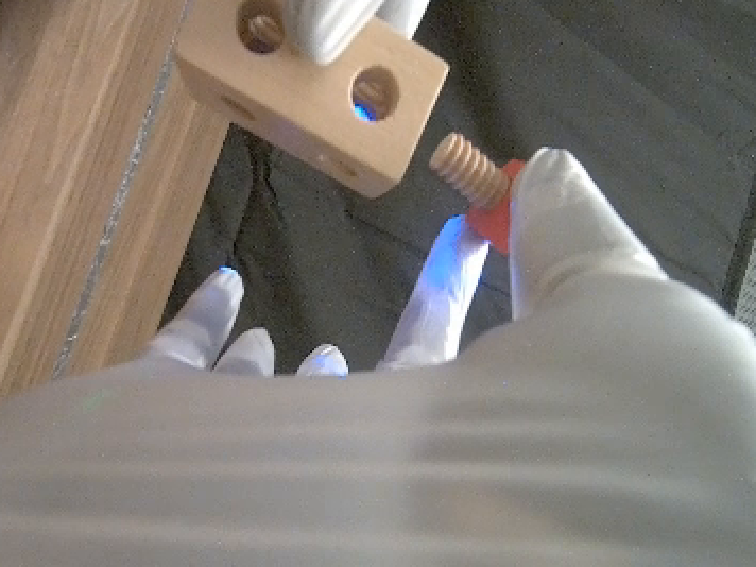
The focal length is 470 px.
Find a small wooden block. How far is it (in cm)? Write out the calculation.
Location: (289, 98)
Opposite edges: (194, 0), (420, 136)
Size in pixels = √((420 - 194)² + (136 - 0)²) = 264 px
True size ≈ 5.8 cm
Distance = focal length · true size / size in pixels = 470 · 5.8 / 264 = 10.3 cm
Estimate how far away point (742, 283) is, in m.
0.76
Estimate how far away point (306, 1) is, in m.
0.10
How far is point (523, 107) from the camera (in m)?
0.69
